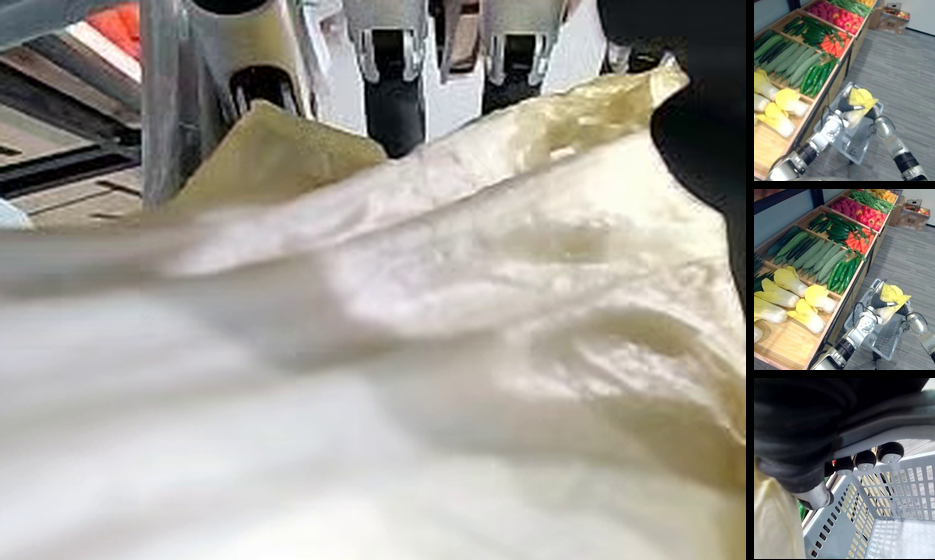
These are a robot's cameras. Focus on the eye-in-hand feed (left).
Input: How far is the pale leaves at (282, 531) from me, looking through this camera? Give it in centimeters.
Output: 10.4 centimeters.
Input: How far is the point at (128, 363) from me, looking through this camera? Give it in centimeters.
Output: 11.4 centimeters.
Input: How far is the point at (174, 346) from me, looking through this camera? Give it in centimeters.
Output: 11.7 centimeters.
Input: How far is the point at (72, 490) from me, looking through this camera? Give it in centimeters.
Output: 10.1 centimeters.
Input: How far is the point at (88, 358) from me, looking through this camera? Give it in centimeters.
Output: 11.3 centimeters.
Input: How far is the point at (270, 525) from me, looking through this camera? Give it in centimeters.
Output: 10.4 centimeters.
